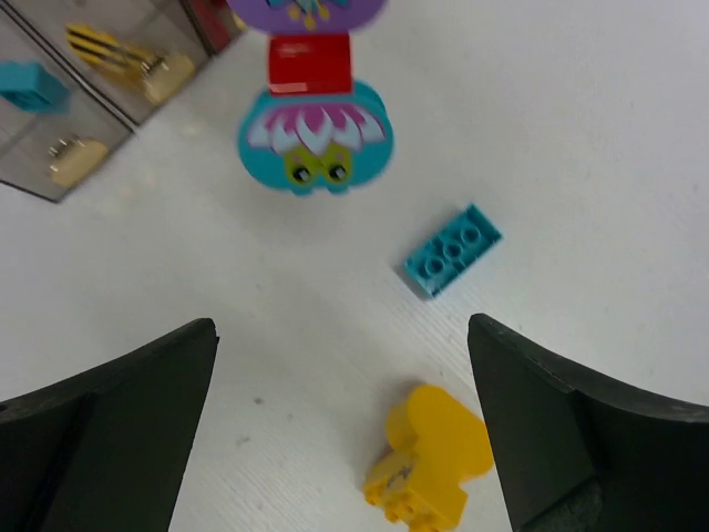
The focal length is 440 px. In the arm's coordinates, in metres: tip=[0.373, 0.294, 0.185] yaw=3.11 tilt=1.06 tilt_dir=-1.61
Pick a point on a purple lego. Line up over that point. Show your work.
Purple lego: pixel (279, 17)
Going straight down, the gripper lands at: (348, 338)
Gap right in the picture ≈ -0.022 m
Gap up in the picture ≈ 0.112 m
Picture right, in the arm's axes = (cos(yaw), sin(yaw)) = (cos(3.11), sin(3.11)) = (-1.000, 0.032)
Picture up, in the arm's axes = (-sin(yaw), cos(yaw)) = (-0.032, -1.000)
Move = gap right × picture right + gap up × picture up = -0.022 × (-1.000, 0.032) + 0.112 × (-0.032, -1.000) = (0.018, -0.113) m
Target = tip + move = (0.373, 0.294) + (0.018, -0.113) = (0.391, 0.181) m
Distance to move = √(0.018² + (-0.113)²) = 0.114 m
Lined up already (within 0.02 m)? 0.114 ≥ 0.02, so no
